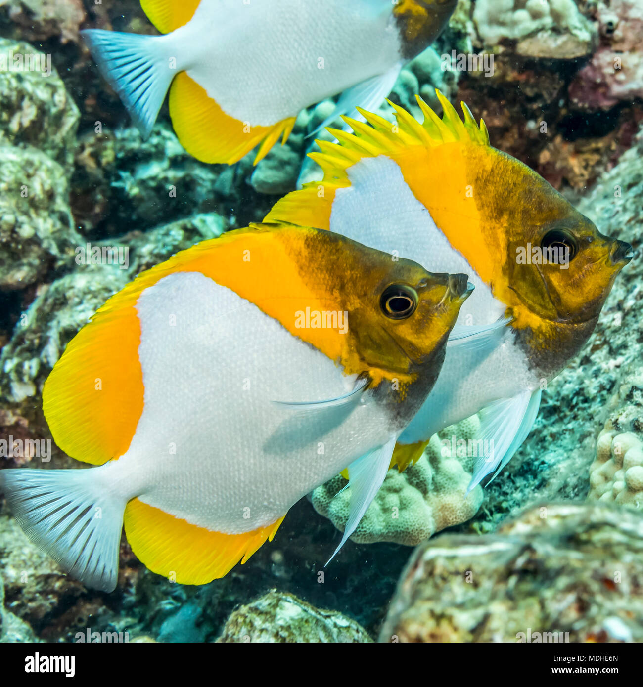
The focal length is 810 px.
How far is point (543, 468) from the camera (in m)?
0.300
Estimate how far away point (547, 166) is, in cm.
38.3
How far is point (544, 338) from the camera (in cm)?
21.4
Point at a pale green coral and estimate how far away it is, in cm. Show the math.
Pixel: (413, 494)
Opposite edges: (336, 527), (472, 465)
Span in the image = sqrt((472 - 336)^2 + (527 - 465)^2) = 149 px
True span ≈ 5.6 cm
Depth = focal length * true span / span in the image = 810 * 5.6 / 149 = 30.4 cm
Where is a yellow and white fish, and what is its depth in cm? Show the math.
Pixel: (481, 240)
Opposite edges: (362, 111), (544, 383)
Span in the image = sqrt((544 - 362)^2 + (383 - 111)^2) = 327 px
True span ≈ 8.6 cm
Depth = focal length * true span / span in the image = 810 * 8.6 / 327 = 21.3 cm
